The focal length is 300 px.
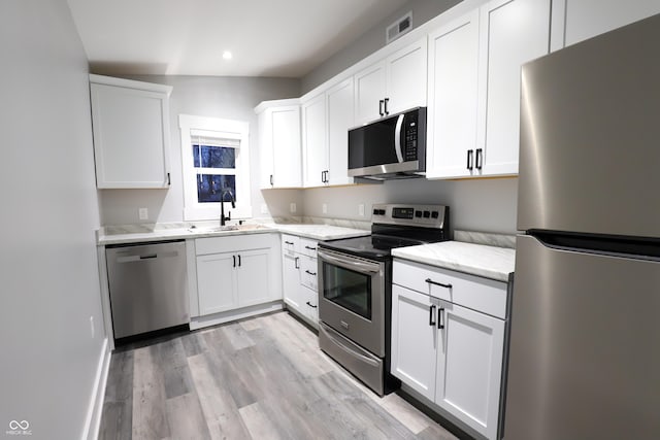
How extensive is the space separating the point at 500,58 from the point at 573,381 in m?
1.48

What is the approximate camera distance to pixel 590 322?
0.93 m

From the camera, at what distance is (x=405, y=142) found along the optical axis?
6.57 feet

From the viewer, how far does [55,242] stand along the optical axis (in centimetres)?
125

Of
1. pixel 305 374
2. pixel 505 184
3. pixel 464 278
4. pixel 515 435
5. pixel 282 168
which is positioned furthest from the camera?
pixel 282 168

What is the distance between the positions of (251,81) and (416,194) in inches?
101

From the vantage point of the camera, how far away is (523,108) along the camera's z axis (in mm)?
1069

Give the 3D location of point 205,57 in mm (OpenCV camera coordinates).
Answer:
(-1230, -1613, 2957)

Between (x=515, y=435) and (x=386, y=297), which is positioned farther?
(x=386, y=297)

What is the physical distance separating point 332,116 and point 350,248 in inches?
55.8

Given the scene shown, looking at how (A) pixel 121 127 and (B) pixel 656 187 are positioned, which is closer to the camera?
(B) pixel 656 187

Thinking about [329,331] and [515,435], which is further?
[329,331]

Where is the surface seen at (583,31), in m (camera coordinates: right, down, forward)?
(1.05, -0.78, 1.24)

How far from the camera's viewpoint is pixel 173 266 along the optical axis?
2787 mm

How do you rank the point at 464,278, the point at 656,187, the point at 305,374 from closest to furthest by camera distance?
the point at 656,187, the point at 464,278, the point at 305,374

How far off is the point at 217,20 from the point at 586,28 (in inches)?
94.2

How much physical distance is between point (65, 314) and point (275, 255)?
207 centimetres

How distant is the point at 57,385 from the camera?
1.11 metres

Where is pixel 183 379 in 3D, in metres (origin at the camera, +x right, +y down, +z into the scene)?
(-1.05, 1.14, 2.13)

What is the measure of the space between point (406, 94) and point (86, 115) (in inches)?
97.7

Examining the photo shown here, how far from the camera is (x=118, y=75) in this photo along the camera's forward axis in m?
3.09

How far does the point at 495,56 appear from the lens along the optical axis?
1.56 meters

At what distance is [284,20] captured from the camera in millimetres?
2479
